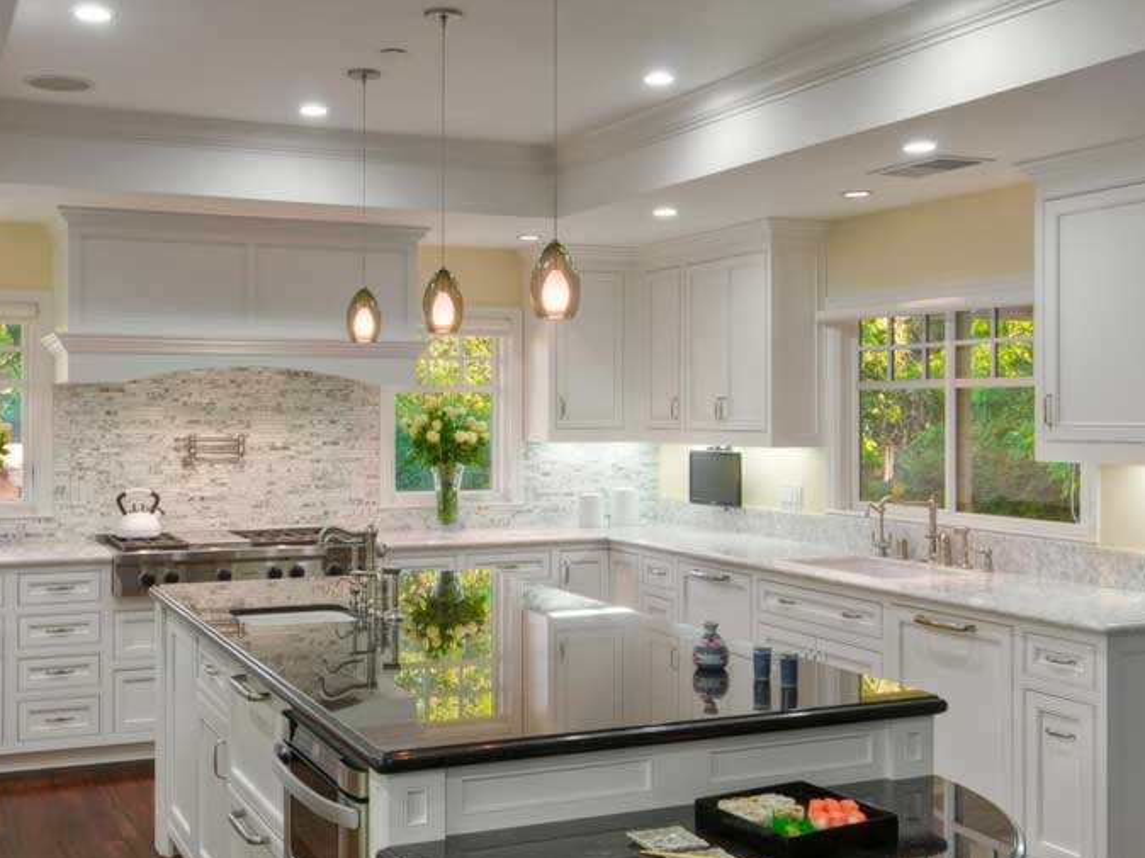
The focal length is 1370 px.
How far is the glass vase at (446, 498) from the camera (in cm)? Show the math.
Edges: (448, 463), (448, 526)
Actual size ≈ 34.3 cm
Size in pixels = 526 − 463 = 63 px
Depth = focal length × actual size / size in pixels = 1370 × 34.3 / 63 = 745.9 cm
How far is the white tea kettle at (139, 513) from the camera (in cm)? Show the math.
Edges: (140, 487), (140, 538)
Actual size ≈ 25.4 cm
Size in pixels = 538 − 487 = 51 px
Depth = focal length × actual size / size in pixels = 1370 × 25.4 / 51 = 682.3 cm
